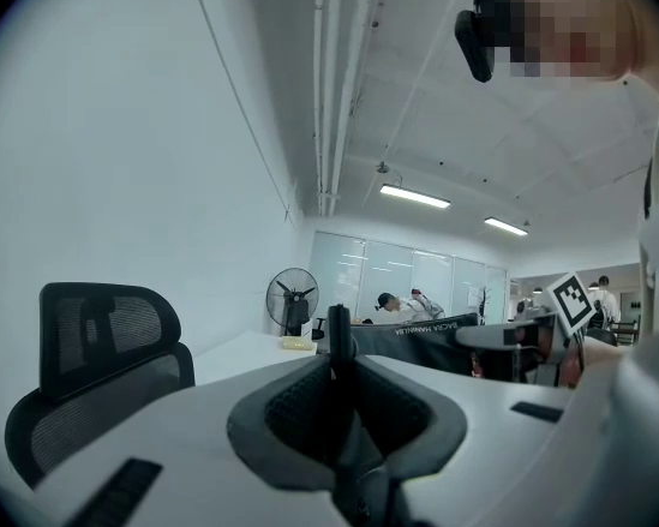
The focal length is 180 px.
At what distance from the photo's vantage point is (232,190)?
1.056 m

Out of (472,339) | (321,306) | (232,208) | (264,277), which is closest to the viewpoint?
(472,339)

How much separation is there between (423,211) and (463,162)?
1531mm

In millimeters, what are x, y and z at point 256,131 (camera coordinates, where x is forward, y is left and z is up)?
(1130, 554, 978)

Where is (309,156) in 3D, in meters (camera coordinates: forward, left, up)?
(2.941, 0.378, 1.894)

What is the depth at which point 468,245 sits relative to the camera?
3.969m

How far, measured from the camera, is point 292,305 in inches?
97.23

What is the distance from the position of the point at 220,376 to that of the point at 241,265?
88.9 cm

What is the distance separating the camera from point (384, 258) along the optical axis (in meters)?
3.846

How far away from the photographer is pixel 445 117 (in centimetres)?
195.3

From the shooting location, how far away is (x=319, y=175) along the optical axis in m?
2.444

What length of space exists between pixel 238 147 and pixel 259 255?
1.026m

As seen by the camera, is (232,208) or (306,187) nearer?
(232,208)

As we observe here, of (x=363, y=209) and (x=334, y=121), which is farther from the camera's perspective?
(x=363, y=209)

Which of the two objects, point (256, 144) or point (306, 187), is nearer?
point (256, 144)

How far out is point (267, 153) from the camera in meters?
1.427

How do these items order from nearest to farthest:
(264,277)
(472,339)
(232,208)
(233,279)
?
(472,339), (232,208), (233,279), (264,277)

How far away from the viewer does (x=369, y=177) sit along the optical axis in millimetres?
3566

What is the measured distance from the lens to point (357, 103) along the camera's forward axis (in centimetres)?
205.7

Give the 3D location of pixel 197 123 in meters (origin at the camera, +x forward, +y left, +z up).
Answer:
(0.591, 0.598, 0.623)

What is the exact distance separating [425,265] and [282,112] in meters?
3.916

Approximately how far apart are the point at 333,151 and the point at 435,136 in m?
1.862

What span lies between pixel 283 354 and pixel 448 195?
13.978 ft
